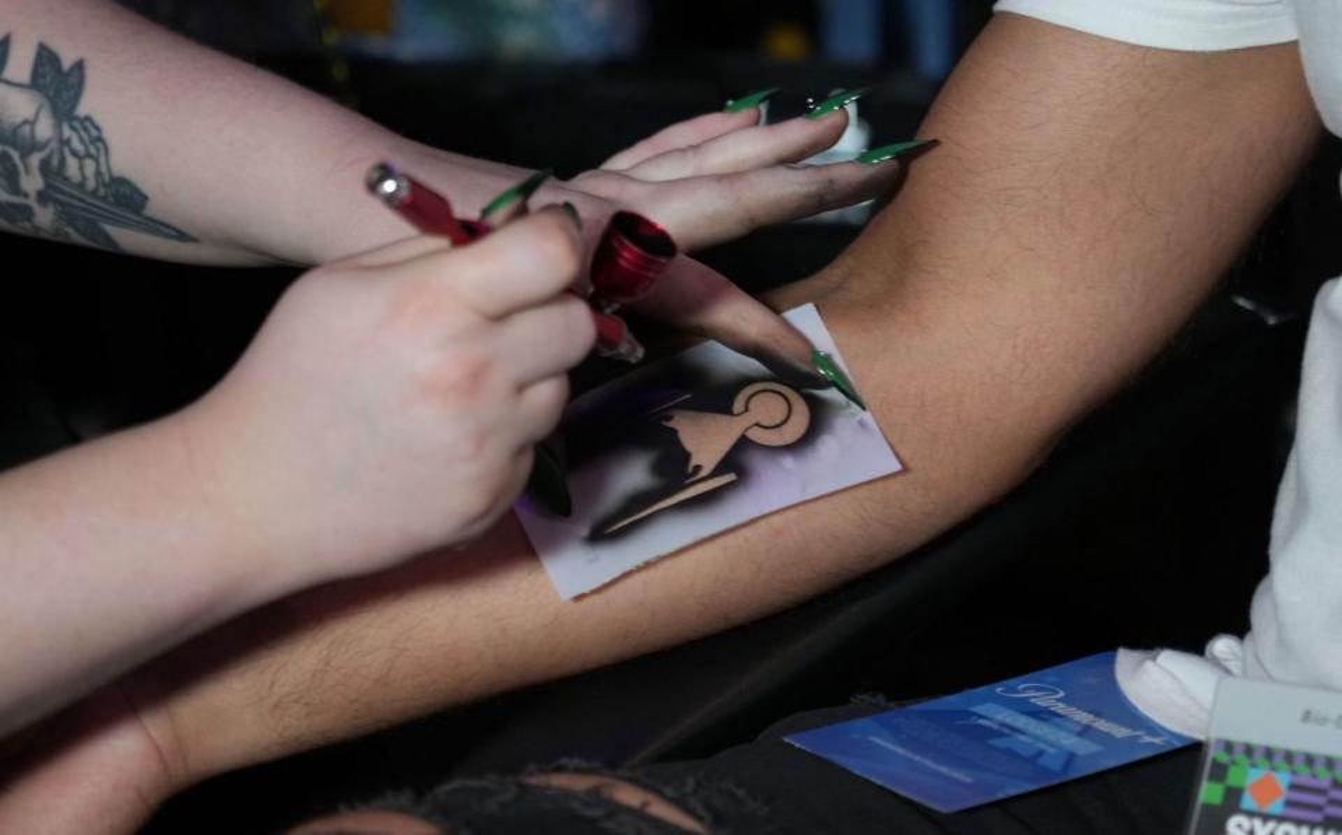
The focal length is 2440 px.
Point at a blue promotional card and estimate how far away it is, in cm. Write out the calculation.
Position in the image: (997, 739)
Endpoints: (793, 744), (1187, 739)
Size in the image = √((1187 - 793)² + (744 - 739)²) = 394 px
Real size ≈ 12.5 cm
Depth = focal length · real size / size in the image = 2440 · 12.5 / 394 = 77.4 cm
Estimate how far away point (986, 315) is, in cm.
85.7
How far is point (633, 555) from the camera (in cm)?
82.2
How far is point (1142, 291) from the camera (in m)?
0.861
